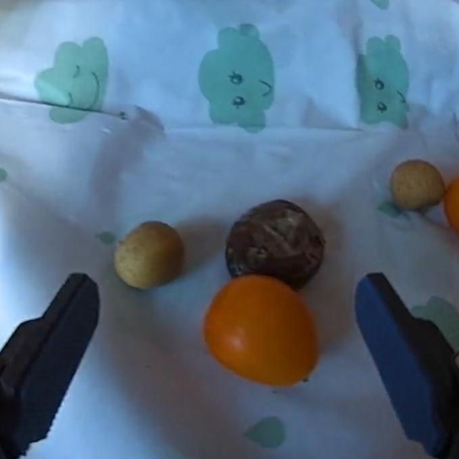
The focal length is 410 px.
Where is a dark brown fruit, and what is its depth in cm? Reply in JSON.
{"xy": [276, 244], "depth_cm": 15.0}
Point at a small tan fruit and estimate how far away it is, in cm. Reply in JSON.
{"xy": [149, 254], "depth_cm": 14.5}
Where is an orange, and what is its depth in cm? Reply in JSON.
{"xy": [262, 332], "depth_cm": 11.8}
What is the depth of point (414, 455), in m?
0.108
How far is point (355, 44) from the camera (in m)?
0.239
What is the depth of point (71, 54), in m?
0.226
